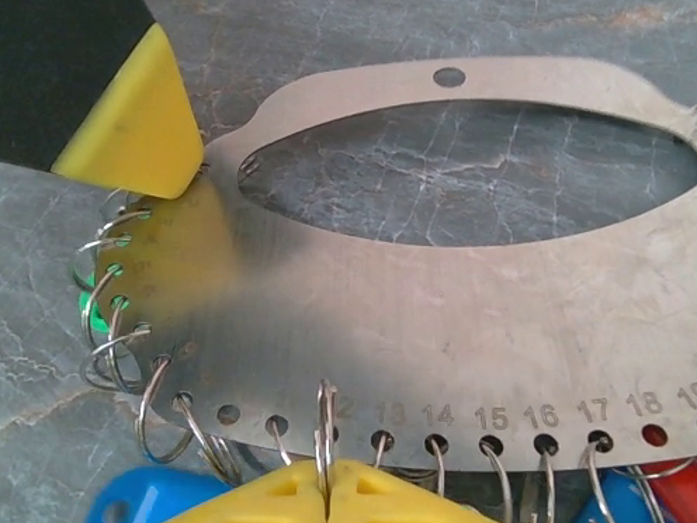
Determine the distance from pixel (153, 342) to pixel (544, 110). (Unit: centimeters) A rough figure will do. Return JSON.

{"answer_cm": 13}

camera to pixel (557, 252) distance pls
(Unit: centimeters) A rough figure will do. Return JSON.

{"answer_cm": 13}

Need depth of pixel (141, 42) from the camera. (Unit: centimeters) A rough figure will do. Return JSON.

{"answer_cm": 10}

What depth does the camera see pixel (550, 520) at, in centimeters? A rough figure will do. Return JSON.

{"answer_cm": 10}

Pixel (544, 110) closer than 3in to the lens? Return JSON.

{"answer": false}

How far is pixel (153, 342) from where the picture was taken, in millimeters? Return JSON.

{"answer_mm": 120}

